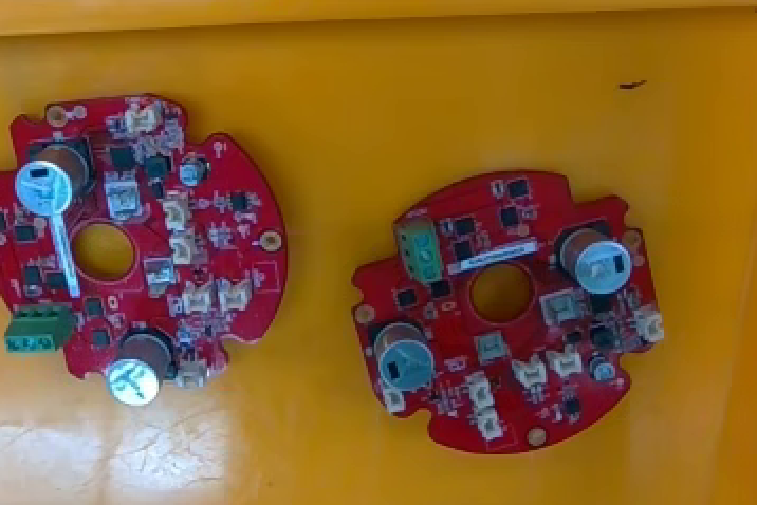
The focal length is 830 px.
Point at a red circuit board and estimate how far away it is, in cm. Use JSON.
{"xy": [529, 222], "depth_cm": 25.2}
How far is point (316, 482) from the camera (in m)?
0.287
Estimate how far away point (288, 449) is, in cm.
28.2
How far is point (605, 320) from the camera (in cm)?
25.6
